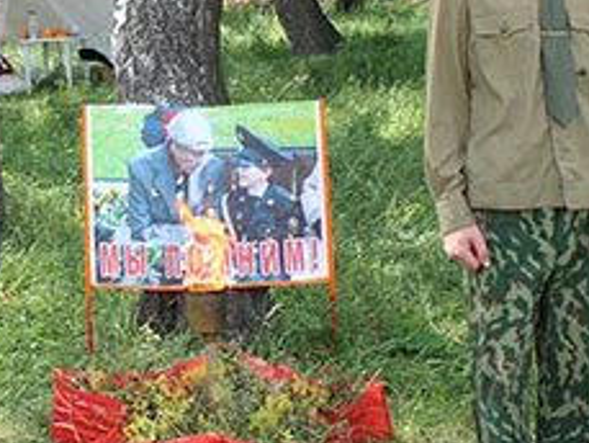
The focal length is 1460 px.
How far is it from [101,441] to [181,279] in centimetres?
92

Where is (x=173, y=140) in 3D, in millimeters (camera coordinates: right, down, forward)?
(-452, -302, 5455)

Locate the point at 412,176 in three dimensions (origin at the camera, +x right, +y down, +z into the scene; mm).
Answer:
(639, -248, 8047)

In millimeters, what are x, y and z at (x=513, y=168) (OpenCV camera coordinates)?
(546, -135, 3738)

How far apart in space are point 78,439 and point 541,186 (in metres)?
1.92

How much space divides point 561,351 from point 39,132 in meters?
7.13

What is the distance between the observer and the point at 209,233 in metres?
5.41

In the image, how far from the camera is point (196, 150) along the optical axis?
545 cm

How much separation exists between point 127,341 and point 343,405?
1.16 m

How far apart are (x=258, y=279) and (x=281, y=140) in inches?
20.8

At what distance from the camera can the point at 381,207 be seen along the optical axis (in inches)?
297

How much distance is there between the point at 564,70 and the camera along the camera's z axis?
3.72 m

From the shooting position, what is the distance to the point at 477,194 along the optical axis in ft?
12.4

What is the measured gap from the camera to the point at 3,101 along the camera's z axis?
13473mm

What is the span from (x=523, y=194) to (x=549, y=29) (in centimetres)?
42

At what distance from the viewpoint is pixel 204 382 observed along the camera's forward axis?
486cm

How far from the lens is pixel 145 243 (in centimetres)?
540

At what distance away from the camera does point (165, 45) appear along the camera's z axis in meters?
6.14
